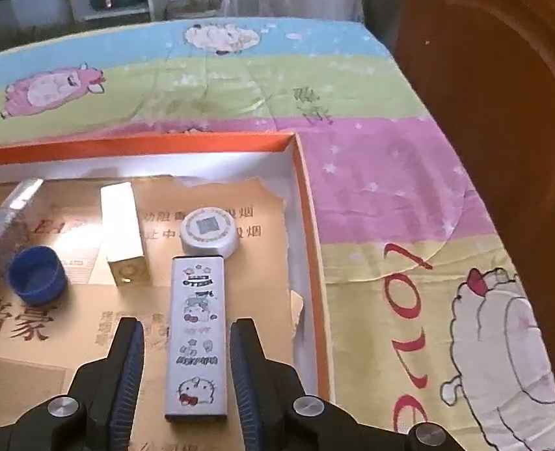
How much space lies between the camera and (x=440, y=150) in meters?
0.293

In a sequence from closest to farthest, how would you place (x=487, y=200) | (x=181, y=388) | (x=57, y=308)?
(x=181, y=388)
(x=57, y=308)
(x=487, y=200)

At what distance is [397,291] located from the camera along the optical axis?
20.4 cm

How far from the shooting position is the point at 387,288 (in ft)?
0.673

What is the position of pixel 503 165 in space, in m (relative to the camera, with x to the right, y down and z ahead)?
(0.369, -0.092, 0.569)

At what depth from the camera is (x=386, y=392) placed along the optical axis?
166 millimetres

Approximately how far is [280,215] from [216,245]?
4.5 centimetres

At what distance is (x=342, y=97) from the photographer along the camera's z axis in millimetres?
340

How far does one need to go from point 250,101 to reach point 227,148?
0.106m

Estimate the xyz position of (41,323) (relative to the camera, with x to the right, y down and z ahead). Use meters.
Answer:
(-0.114, 0.050, 0.169)

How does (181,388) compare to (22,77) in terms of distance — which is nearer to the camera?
(181,388)

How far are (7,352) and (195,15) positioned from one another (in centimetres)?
167.2

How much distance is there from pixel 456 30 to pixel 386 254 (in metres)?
0.629

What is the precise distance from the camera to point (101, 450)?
6.6 cm

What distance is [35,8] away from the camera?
1460 mm

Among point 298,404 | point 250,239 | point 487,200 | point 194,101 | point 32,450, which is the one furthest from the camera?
point 487,200

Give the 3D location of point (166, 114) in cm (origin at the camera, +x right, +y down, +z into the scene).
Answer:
(-8.7, -9.0, 30.6)

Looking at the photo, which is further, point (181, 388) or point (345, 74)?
point (345, 74)

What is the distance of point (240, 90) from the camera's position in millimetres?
339

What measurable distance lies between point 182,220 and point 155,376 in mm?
93

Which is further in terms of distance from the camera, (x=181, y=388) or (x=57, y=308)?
(x=57, y=308)

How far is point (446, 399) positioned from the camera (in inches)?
6.46

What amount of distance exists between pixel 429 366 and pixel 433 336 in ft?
0.054
